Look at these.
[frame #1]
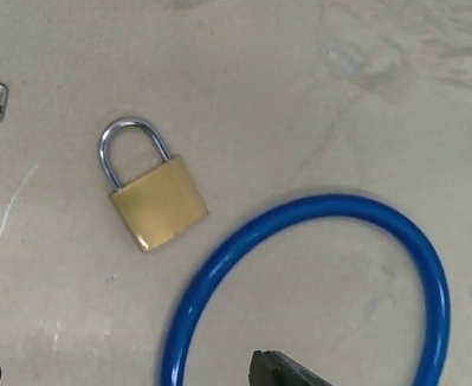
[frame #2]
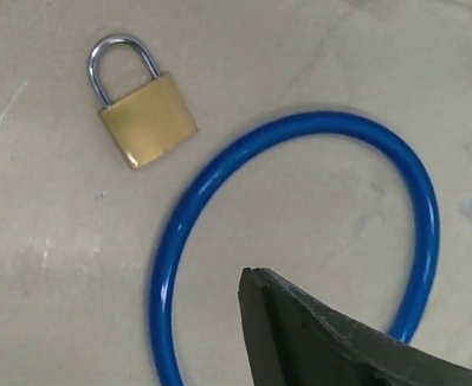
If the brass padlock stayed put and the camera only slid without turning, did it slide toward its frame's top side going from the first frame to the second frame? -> no
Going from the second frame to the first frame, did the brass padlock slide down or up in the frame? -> down
